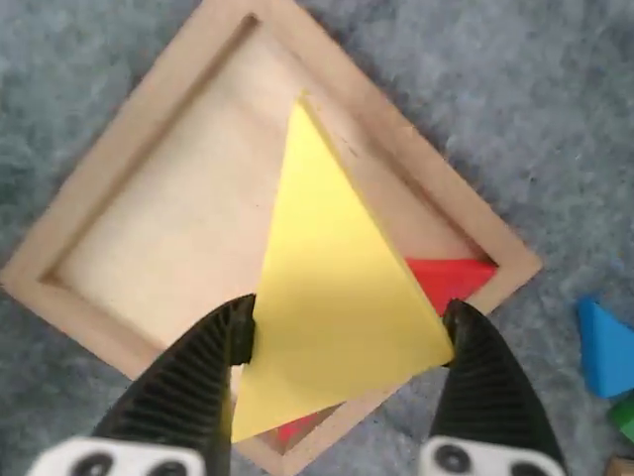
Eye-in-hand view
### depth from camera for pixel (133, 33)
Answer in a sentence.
In this image, the depth of pixel (133, 33) is roughly 12.4 centimeters.

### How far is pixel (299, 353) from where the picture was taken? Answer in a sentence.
The distance between the camera and pixel (299, 353) comes out to 11.9 centimeters.

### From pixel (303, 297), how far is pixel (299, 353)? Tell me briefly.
distance from pixel (303, 297) to pixel (299, 353) is roughly 1.7 centimeters

